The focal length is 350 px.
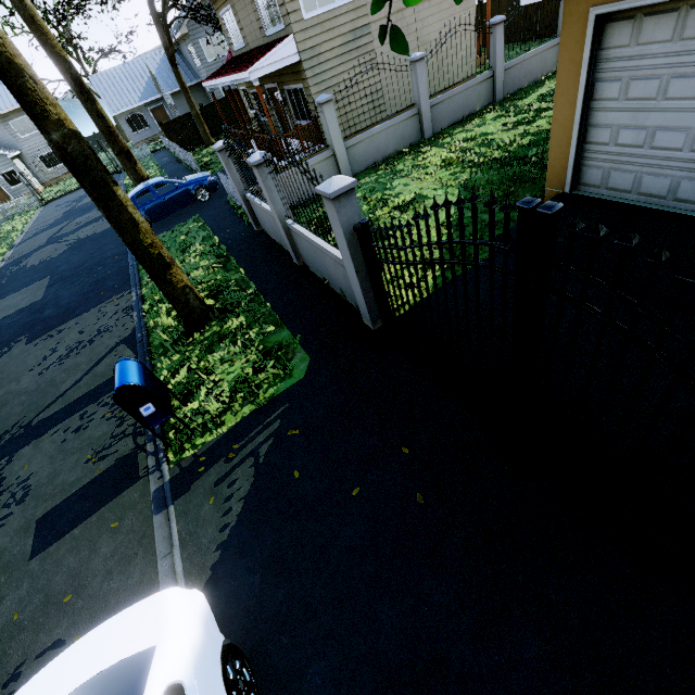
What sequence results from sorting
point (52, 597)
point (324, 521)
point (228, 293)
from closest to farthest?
point (324, 521), point (52, 597), point (228, 293)

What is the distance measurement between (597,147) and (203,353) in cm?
792

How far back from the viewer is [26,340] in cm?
1032

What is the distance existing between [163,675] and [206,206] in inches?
597

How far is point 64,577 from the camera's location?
4.57 m

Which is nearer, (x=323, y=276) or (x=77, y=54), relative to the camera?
(x=323, y=276)

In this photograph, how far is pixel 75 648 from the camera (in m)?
2.94

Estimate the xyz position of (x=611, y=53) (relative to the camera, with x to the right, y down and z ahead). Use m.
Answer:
(3.75, -4.17, 4.93)

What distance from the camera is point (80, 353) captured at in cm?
880

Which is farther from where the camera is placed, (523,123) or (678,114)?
(523,123)

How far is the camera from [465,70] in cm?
1525

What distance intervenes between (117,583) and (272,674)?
240 cm

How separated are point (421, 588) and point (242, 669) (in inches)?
70.1

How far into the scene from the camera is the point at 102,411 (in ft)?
22.5

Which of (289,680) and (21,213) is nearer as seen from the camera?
(289,680)

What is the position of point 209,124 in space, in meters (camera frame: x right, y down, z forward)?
(-10.26, -16.54, 25.75)

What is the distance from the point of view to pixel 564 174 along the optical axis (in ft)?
20.7

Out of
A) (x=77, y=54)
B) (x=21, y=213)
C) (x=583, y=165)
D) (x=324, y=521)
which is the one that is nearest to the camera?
(x=324, y=521)

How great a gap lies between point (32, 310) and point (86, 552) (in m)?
11.1

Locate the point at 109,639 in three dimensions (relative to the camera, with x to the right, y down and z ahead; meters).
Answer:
(-1.99, 2.44, 2.90)

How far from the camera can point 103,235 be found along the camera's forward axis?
54.1 ft

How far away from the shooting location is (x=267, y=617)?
3.56 meters

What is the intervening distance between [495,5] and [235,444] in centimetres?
2689
